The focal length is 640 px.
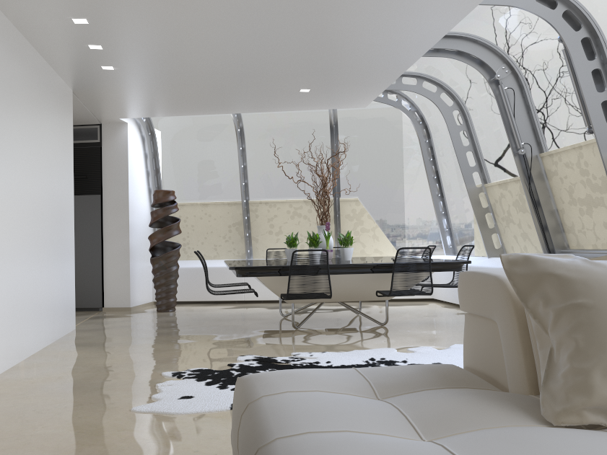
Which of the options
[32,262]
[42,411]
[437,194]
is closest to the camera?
[42,411]

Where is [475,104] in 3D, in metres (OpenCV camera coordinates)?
(2.26, -1.62, 8.43)

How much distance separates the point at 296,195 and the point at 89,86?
4.18 meters

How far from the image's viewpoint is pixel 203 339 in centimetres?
659

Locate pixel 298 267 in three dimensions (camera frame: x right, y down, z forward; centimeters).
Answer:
(-5, 39, 631)

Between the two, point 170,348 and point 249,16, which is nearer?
point 249,16

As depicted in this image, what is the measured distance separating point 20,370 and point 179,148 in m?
6.19

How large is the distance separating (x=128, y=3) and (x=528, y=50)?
411 cm

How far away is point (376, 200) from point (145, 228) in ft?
12.6

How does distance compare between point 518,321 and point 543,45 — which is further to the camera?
point 543,45

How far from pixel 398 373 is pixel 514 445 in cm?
85

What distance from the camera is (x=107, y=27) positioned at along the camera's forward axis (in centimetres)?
559

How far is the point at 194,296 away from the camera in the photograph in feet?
35.1

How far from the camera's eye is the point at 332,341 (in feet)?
20.7

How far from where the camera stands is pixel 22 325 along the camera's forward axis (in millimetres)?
5595

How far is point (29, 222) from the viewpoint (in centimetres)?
585

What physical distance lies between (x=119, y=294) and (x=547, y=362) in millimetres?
8762

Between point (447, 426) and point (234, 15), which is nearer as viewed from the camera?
point (447, 426)

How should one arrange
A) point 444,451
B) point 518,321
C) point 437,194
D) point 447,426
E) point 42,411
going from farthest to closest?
1. point 437,194
2. point 42,411
3. point 518,321
4. point 447,426
5. point 444,451

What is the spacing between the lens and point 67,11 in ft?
17.1

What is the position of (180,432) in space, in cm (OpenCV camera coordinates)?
(-64, 106, 331)

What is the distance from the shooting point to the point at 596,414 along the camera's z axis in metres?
1.68

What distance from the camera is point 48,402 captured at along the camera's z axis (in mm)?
4033
